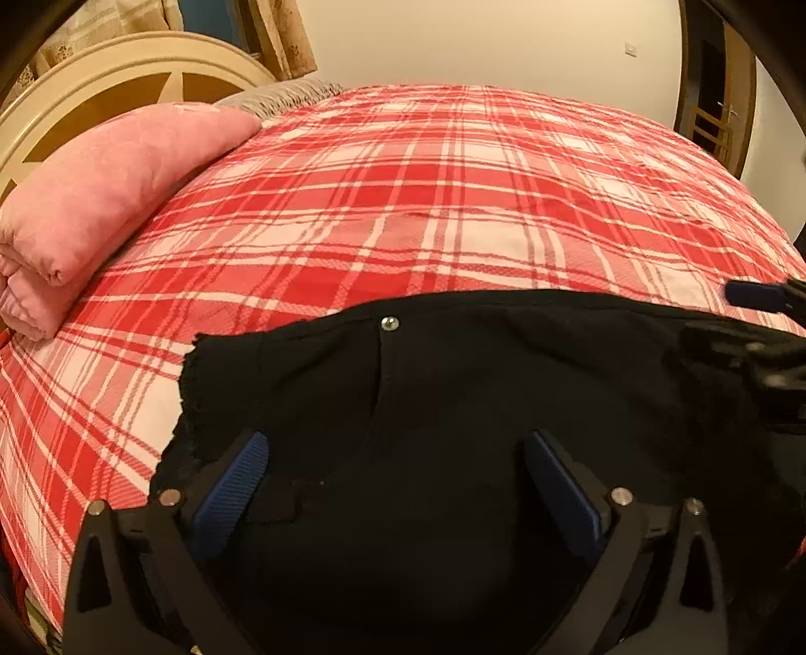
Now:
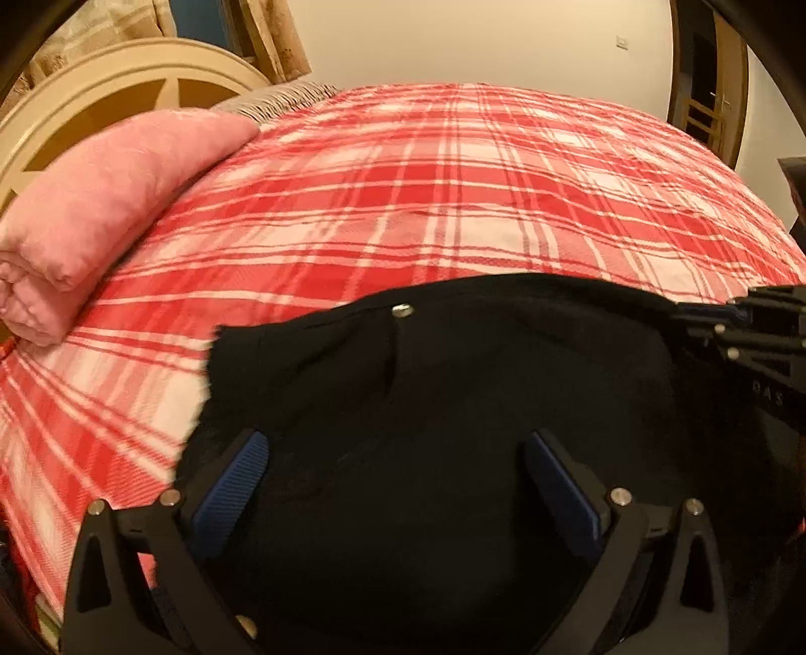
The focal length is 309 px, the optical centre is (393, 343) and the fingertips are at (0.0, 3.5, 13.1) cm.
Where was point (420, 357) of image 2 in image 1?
[412, 372]
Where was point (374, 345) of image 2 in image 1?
[366, 354]
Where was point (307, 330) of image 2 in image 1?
[292, 341]
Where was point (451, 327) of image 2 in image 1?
[447, 340]
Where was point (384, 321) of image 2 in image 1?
[374, 332]
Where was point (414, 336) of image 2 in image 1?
[404, 348]
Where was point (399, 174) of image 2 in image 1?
[400, 174]
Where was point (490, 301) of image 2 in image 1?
[491, 312]
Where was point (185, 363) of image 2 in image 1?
[168, 368]
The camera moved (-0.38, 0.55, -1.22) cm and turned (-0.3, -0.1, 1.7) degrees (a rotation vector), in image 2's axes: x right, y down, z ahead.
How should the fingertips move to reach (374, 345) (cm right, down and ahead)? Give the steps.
Same point in image 1: (366, 354)
Lens distortion: small
Without the rotation = (366, 354) rotated by (0.3, 0.1, -1.7) degrees = (367, 353)
Parallax in y = 353 - 345 = 8 px, too small to triangulate
Estimated depth ~ 14.6 cm
Right of the camera = (x - centre x) * depth / focal length = (374 - 393) * 14.6 / 309 = -0.9 cm
Down from the camera = (y - centre y) * depth / focal length = (345 - 343) * 14.6 / 309 = 0.1 cm
Offset = (right, down, depth) - fingertips = (-0.9, 0.1, 14.6) - (0.0, 3.5, 13.1) = (-0.9, -3.4, 1.5) cm
Would closing now pinch that exact spot? no
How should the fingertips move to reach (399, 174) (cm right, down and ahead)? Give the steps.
Same point in image 1: (400, 174)
Lens distortion: too large to triangulate
Estimated depth ~ 27.7 cm
Right of the camera ~ 0.6 cm
Down from the camera ~ -17.0 cm
Offset = (right, down, depth) - fingertips = (0.6, -17.0, 27.7) - (0.0, 3.5, 13.1) = (0.6, -20.5, 14.6) cm
Would closing now pinch that exact spot? no
